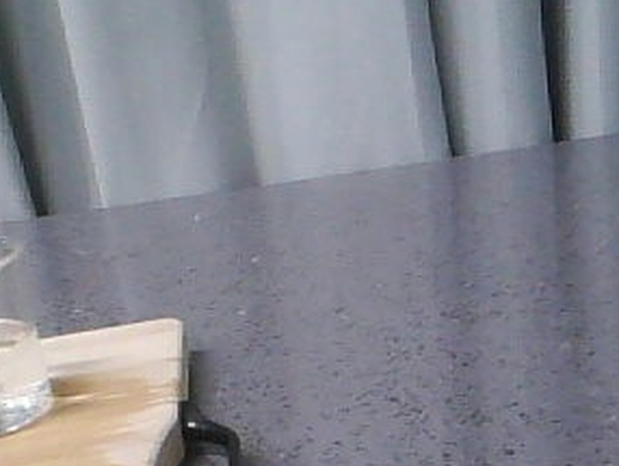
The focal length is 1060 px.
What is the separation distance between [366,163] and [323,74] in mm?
68

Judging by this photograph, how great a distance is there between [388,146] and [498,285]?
266 millimetres

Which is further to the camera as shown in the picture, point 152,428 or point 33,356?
point 33,356

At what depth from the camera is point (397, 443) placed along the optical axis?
0.36 metres

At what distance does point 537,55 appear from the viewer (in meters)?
0.73

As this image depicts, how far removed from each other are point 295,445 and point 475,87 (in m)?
0.42

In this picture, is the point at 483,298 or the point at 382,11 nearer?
the point at 483,298

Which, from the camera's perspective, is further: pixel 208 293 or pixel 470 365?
pixel 208 293

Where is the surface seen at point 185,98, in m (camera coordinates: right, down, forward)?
(-0.086, -0.093, 0.739)

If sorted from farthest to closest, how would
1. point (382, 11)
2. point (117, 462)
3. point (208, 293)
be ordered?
1. point (382, 11)
2. point (208, 293)
3. point (117, 462)

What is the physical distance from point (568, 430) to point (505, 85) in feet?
1.37

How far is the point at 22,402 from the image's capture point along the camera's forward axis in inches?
14.62

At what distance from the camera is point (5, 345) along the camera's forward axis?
0.37m

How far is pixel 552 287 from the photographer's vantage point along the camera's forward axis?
0.48 meters

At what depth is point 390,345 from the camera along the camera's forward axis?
1.445ft

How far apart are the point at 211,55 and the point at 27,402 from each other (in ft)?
1.35

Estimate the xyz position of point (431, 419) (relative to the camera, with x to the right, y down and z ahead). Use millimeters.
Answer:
(43, 66, 372)

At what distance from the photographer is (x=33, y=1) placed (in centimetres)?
73.5

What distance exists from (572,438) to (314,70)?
1.439 ft

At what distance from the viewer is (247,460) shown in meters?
0.36

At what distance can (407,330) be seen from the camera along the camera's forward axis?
1.496 ft

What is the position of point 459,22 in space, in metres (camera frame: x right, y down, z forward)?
(0.101, -0.140, 0.725)

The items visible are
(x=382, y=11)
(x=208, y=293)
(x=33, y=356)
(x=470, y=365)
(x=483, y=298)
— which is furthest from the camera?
(x=382, y=11)
